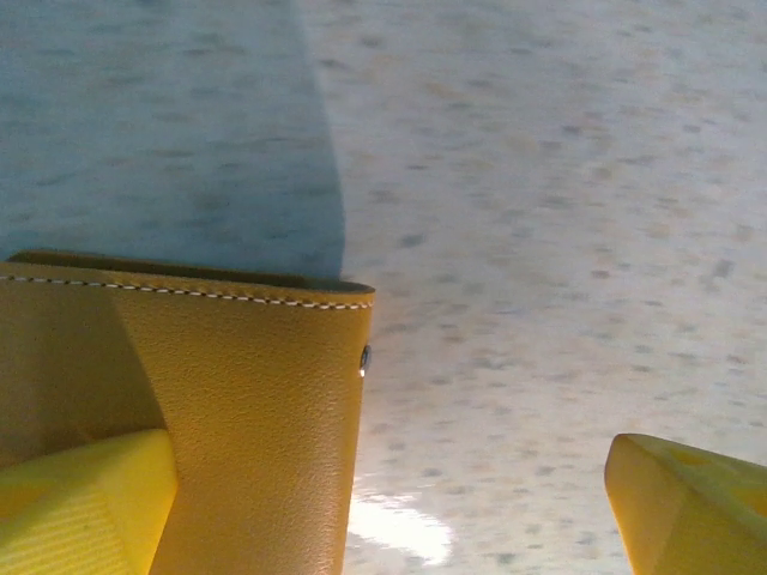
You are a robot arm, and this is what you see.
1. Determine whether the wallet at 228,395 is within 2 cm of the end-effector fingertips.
no
